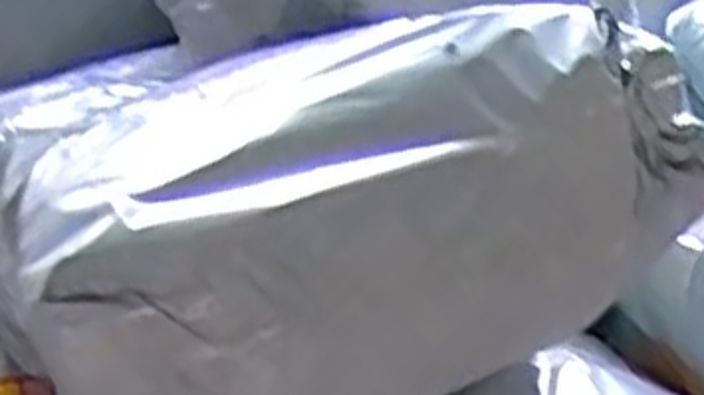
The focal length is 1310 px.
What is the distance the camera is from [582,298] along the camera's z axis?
0.71 m

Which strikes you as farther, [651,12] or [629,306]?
[651,12]

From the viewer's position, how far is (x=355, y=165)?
65.8 centimetres

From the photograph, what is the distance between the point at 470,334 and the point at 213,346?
15.1 cm

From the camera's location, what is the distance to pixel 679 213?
0.71 meters

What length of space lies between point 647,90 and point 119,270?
298 mm

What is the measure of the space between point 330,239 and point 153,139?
0.11m

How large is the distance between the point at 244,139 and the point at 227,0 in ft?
0.73

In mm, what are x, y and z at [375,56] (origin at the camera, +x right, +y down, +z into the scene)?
(13, -78, 727)

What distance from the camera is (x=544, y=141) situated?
0.68m

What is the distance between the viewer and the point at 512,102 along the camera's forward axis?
688 millimetres

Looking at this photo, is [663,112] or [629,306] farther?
[629,306]

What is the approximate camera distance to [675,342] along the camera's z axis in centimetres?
84.9

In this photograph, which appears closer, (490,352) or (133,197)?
(133,197)

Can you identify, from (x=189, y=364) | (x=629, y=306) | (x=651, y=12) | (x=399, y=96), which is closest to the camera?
(x=189, y=364)

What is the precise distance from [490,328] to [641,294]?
194mm

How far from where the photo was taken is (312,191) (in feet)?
2.14

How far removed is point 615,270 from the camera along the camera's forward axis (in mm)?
696

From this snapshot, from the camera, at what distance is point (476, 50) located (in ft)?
2.34

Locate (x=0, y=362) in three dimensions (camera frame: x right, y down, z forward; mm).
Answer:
(-247, 116, 928)

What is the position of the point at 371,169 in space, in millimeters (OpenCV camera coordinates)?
(10, -14, 660)

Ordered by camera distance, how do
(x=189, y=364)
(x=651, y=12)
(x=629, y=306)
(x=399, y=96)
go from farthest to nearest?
(x=651, y=12) → (x=629, y=306) → (x=399, y=96) → (x=189, y=364)

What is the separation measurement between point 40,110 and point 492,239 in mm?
404
